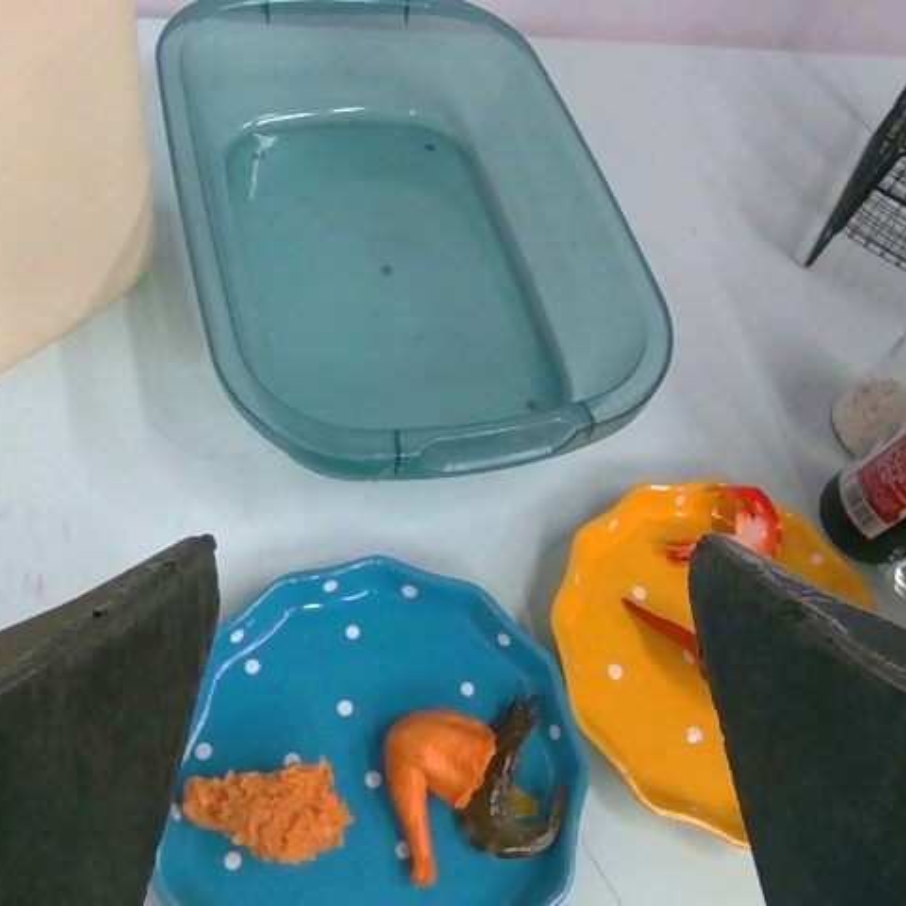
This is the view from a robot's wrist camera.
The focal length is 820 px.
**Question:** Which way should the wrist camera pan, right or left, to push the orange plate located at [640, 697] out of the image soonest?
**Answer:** Left.

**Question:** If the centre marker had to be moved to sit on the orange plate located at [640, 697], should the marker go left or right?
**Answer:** Right.

